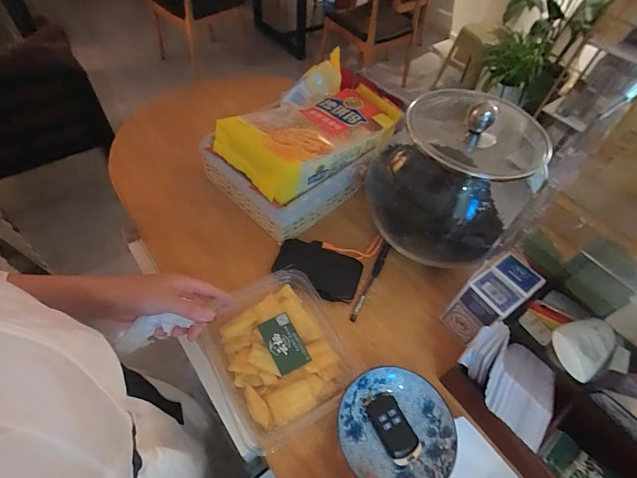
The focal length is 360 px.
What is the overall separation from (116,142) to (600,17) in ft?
6.02

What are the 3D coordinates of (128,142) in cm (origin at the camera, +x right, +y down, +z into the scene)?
(-34.2, -17.3, 64.1)

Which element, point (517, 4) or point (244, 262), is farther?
point (517, 4)

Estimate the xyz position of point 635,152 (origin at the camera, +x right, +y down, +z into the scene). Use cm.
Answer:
(23.9, -6.5, 26.8)

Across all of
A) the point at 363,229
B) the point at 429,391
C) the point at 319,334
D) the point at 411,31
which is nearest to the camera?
the point at 429,391

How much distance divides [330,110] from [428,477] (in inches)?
20.19

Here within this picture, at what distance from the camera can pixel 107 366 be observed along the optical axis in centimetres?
27.0

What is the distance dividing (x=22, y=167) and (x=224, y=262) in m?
1.46

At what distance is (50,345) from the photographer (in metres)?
0.22

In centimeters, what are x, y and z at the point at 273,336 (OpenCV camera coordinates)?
(-5.4, 11.6, 42.4)

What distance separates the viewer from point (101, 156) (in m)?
1.53

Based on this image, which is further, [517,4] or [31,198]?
[517,4]

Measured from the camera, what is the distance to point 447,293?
0.51 metres

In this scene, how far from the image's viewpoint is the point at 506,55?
5.981 ft

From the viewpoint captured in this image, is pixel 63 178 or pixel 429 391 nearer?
pixel 429 391

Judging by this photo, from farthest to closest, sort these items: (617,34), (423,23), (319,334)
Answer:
(423,23) > (617,34) > (319,334)

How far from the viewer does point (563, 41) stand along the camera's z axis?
1.86 meters

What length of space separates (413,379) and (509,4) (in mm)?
2453

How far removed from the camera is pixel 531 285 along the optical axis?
0.43 metres

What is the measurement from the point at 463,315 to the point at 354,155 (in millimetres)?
278

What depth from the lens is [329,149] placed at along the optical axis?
1.691 feet

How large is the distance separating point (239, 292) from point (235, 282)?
60mm

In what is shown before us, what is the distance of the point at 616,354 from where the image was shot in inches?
15.69
